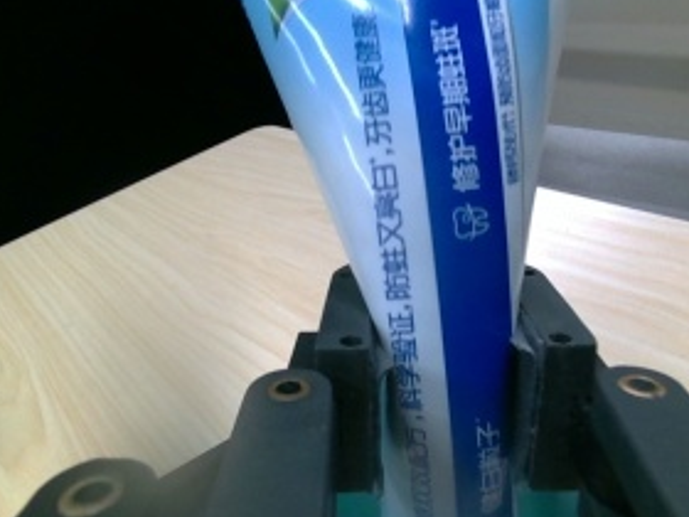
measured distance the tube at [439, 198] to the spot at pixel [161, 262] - 38.4cm
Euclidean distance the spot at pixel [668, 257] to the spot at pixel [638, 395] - 27.7cm
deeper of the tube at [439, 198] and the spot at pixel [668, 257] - the spot at pixel [668, 257]
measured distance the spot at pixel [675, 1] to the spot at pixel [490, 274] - 141.1cm
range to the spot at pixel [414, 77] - 7.1cm
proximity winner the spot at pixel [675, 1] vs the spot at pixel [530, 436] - the spot at pixel [530, 436]
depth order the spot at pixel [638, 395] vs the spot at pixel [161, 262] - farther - the spot at pixel [161, 262]
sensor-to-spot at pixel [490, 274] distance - 7.7cm
